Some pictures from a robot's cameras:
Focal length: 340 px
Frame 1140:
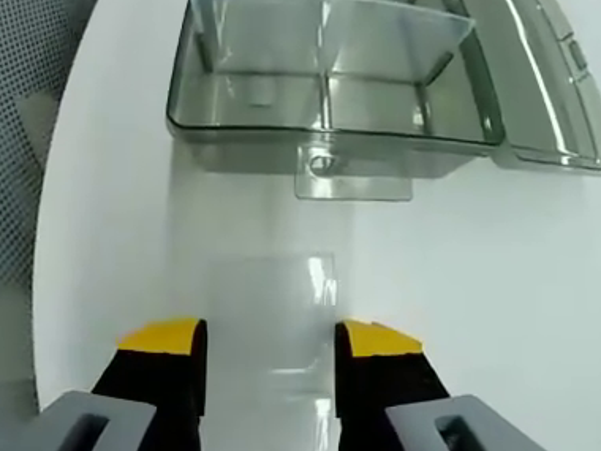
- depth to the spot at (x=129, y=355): 7.7 cm
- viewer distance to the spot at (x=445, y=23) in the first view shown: 10.4 cm
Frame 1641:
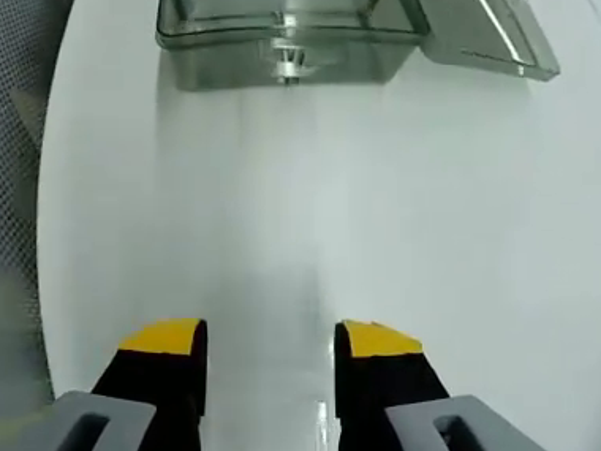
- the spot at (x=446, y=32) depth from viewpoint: 14.5 cm
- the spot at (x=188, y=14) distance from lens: 14.8 cm
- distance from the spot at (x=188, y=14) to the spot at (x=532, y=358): 28.3 cm
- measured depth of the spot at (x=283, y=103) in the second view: 15.5 cm
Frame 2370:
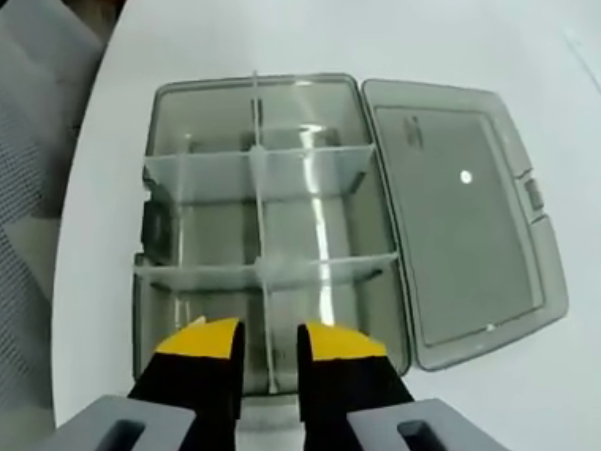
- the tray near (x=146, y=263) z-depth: 13.7 cm
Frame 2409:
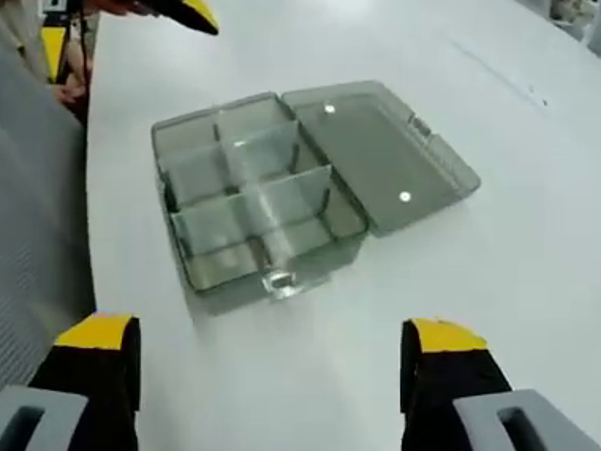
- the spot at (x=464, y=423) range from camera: 8.1 cm
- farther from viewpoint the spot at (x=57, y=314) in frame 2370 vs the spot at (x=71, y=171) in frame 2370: the spot at (x=71, y=171) in frame 2370
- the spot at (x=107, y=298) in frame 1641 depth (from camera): 13.1 cm
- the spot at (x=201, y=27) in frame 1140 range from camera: 10.7 cm
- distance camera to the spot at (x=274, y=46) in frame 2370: 24.2 cm
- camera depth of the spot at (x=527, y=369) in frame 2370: 17.0 cm
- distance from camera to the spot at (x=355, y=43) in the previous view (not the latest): 25.0 cm
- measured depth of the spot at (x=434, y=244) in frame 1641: 15.6 cm
